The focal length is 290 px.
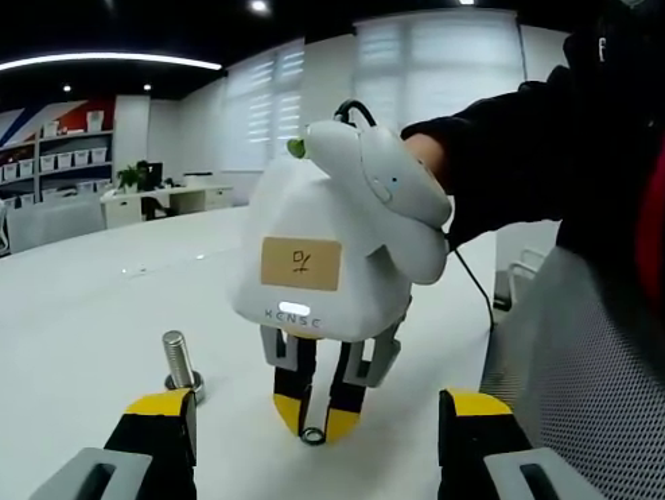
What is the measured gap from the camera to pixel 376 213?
0.08 metres

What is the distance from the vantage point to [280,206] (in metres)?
0.09

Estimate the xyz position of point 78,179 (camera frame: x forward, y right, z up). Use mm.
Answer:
(3083, -3990, 1230)

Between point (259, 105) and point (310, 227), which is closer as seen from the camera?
point (310, 227)

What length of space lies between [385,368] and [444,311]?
0.31 meters

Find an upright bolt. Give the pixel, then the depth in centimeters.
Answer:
[179, 363], 19.3 centimeters

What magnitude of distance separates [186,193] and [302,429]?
2875 mm

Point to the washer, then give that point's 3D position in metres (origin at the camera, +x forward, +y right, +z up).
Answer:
(310,435), at (0.189, -0.015, -0.146)

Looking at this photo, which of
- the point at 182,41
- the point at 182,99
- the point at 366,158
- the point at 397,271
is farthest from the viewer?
the point at 182,99

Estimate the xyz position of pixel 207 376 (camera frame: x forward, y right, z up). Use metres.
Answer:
(0.240, -0.121, -0.124)

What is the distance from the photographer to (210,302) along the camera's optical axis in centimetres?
39.3

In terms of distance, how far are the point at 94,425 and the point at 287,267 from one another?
0.24m

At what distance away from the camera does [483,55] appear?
5.819 feet

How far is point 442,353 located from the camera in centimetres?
31.4

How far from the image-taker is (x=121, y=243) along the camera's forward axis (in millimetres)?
670

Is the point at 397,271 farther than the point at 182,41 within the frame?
No

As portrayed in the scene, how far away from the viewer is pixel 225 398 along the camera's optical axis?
217 millimetres

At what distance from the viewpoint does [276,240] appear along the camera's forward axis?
9.0 centimetres

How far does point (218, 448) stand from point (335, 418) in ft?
0.31
